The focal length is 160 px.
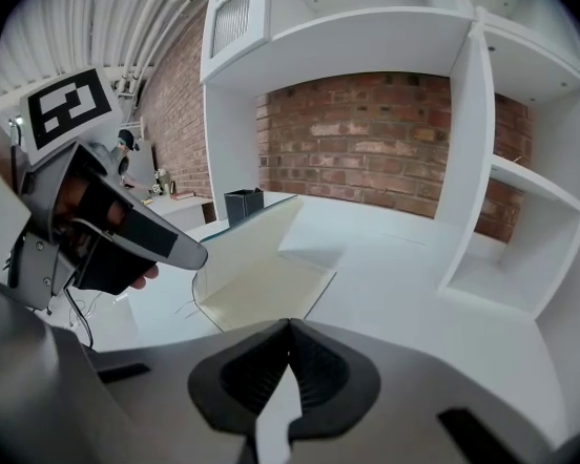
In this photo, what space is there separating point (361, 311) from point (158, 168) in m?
2.785

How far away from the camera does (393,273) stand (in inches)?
11.59

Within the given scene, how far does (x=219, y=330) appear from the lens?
18.9 centimetres

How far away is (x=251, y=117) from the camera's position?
1.942 ft

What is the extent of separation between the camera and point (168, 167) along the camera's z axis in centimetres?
157.1

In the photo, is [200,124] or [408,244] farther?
[200,124]

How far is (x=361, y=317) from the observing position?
20.6 cm

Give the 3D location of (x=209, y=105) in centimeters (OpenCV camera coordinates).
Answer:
(-27.3, -43.9, 43.8)

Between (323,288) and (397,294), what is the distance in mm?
138

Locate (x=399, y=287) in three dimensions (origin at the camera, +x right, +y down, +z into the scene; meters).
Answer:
(0.210, 0.103, 0.257)

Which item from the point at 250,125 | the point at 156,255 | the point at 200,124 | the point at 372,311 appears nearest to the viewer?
the point at 156,255

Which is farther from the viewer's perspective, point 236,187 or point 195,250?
point 236,187

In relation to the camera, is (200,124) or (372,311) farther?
(200,124)

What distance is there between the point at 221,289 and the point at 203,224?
39.76 inches

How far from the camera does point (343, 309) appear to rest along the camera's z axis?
22.3cm

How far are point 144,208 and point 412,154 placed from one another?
2.064 ft

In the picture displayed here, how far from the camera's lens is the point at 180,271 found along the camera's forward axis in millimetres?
305

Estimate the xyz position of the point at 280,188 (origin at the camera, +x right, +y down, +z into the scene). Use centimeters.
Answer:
(-4.8, -21.3, 76.6)

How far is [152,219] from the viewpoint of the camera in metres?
0.091

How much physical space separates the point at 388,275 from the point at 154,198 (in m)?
2.089

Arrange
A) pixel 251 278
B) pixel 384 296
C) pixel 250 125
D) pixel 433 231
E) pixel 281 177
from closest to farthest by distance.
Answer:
1. pixel 384 296
2. pixel 251 278
3. pixel 433 231
4. pixel 250 125
5. pixel 281 177

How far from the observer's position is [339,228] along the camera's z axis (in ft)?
1.685

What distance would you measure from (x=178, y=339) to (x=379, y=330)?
286 millimetres
